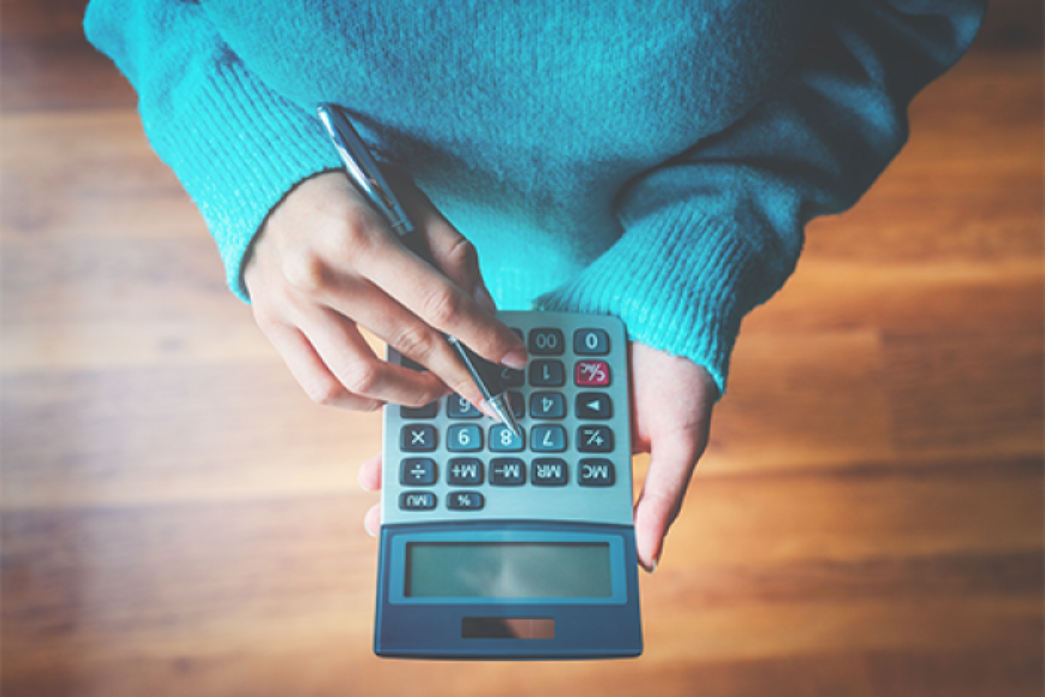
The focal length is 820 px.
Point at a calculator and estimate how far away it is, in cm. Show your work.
Pixel: (514, 509)
Edge pixels: (463, 658), (585, 315)
Size in pixels = √((585 − 463)² + (658 − 315)²) = 364 px
Real size ≈ 14.3 cm
Distance = focal length × real size / size in pixels = 820 × 14.3 / 364 = 32.2 cm
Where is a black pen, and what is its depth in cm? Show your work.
Pixel: (412, 241)
Edge pixels: (326, 103), (520, 435)
Size in pixels = √((520 − 326)² + (435 − 103)²) = 385 px
Real size ≈ 13.2 cm
Distance = focal length × real size / size in pixels = 820 × 13.2 / 385 = 28.1 cm
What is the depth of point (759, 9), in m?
0.256
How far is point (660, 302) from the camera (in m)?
0.309
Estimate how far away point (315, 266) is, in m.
0.268
